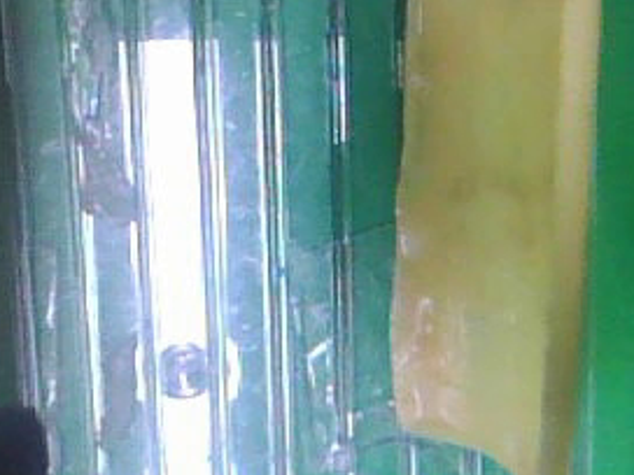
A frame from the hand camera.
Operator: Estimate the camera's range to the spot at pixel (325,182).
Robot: Close to 201 millimeters.
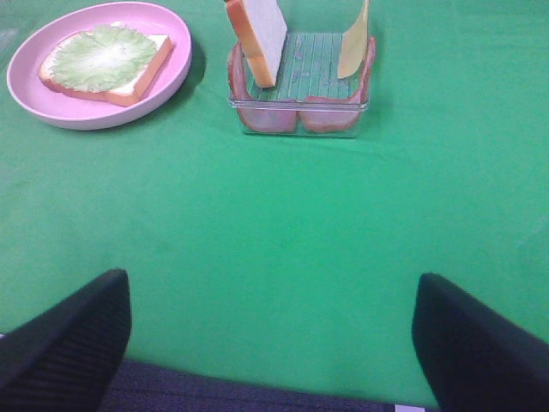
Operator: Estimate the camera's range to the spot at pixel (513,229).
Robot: Close to 357 millimeters.
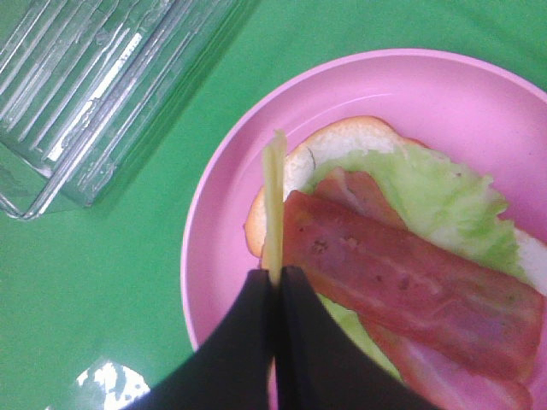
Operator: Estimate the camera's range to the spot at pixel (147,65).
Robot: Close to 217 millimeters.
